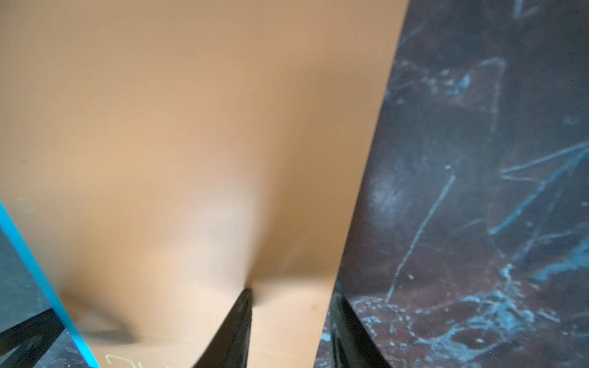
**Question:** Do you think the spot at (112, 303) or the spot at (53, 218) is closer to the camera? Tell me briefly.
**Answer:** The closer one is the spot at (53, 218).

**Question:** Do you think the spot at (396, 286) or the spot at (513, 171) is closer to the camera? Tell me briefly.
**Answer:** The closer one is the spot at (513, 171).

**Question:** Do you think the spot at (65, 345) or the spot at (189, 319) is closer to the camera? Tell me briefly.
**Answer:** The closer one is the spot at (189, 319).

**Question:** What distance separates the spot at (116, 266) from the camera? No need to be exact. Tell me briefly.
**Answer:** I'd say 97 millimetres.

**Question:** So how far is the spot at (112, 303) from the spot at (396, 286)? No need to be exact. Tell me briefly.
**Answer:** Around 142 millimetres.

